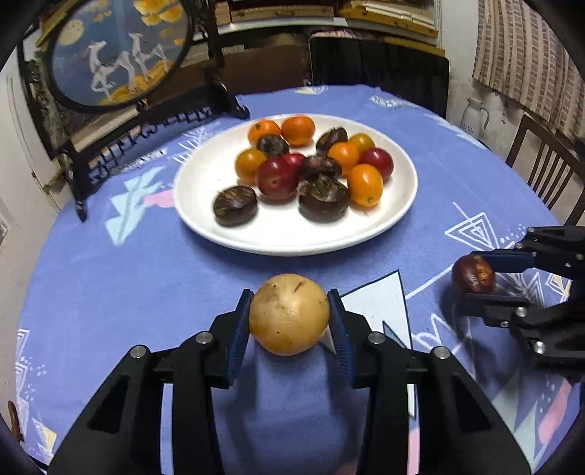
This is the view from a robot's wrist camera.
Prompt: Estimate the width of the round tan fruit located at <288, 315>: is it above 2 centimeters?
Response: Yes

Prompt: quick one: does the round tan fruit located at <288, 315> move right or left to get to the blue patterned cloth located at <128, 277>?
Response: Left

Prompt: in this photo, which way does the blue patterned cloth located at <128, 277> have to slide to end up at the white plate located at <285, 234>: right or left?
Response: Right

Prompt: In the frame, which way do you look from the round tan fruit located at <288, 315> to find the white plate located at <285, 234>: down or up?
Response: Up

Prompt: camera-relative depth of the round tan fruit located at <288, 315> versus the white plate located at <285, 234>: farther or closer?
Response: Closer

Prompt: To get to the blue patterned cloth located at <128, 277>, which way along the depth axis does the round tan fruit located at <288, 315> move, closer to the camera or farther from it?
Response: Farther

